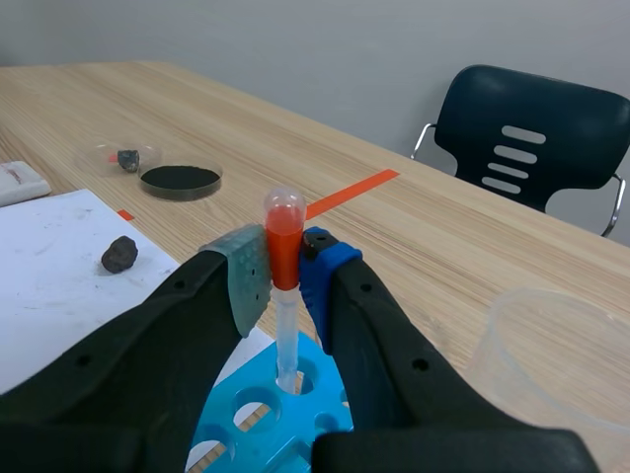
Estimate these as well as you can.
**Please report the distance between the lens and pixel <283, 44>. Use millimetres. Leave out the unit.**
1090

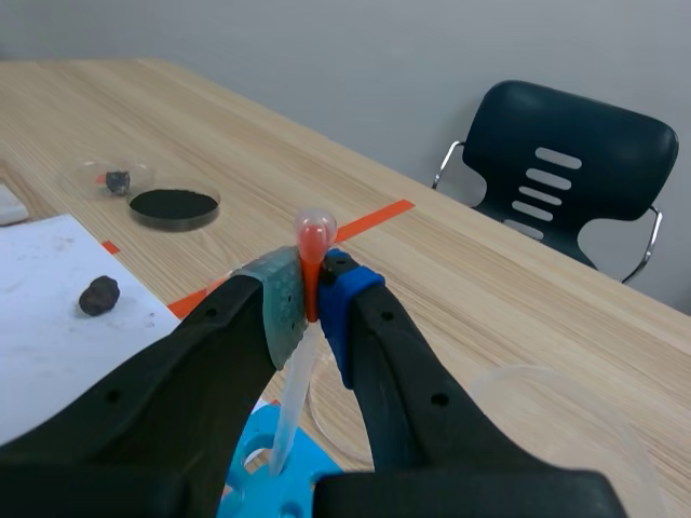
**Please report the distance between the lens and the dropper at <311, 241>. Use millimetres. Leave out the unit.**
115

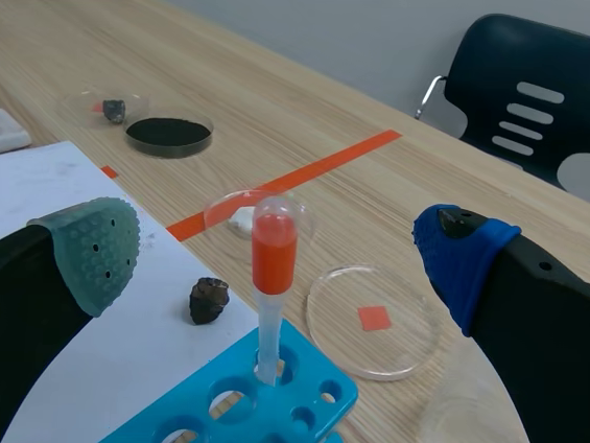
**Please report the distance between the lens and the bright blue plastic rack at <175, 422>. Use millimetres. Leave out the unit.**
148

